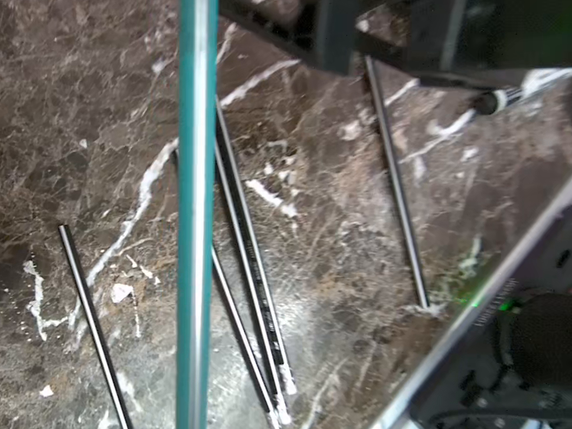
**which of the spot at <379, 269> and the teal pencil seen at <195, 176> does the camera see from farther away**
The spot at <379, 269>

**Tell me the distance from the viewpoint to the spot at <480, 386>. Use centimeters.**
Roughly 30.7 cm

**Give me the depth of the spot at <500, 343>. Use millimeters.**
Roughly 311 mm

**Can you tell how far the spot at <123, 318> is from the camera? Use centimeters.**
Roughly 22.9 cm

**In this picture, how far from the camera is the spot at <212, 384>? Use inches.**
Roughly 9.7 in

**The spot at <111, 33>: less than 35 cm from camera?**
Yes

